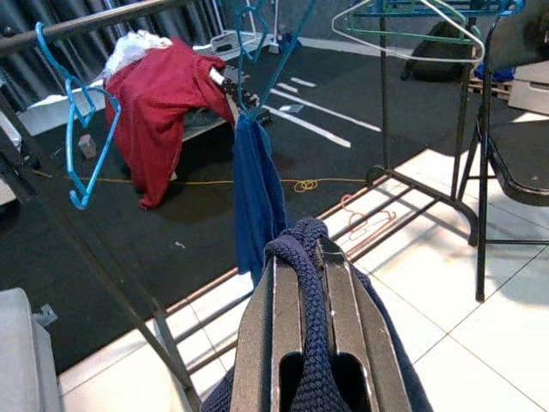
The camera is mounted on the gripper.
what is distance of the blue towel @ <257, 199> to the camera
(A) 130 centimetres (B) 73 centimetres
B
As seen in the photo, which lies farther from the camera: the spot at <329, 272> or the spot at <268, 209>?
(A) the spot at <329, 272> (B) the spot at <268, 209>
B
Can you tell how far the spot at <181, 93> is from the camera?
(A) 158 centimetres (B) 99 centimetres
A
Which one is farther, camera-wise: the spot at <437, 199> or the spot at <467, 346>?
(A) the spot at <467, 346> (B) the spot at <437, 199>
B
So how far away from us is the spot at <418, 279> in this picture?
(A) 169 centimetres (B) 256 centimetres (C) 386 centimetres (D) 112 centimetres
D
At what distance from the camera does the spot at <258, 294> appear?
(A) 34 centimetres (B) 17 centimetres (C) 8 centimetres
C
